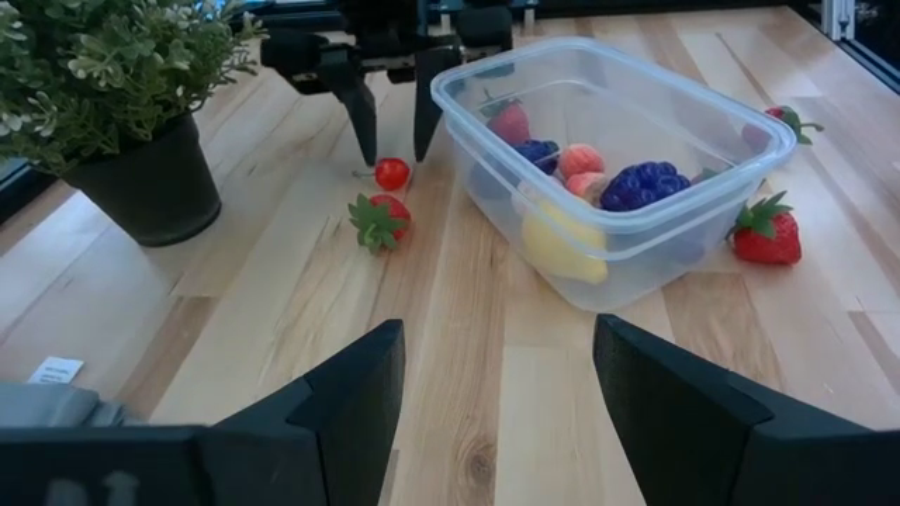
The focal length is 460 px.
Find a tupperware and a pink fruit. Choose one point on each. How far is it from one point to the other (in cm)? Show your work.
Tupperware: at (601, 99), depth ~ 30.7 cm
Pink fruit: at (580, 156), depth ~ 30.8 cm
Difference in the image plane ~ 4.1 cm
Depth difference = 30.8 - 30.7 = 0.1 cm
Distance = sqrt(difference in the image plane**2 + depth difference**2) = sqrt(4.1**2 + 0.1**2) = 4.1 cm
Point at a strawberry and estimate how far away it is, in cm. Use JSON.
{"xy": [767, 234], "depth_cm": 24.8}
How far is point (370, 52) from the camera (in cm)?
34.5
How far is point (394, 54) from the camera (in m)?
0.344
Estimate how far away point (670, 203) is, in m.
0.183
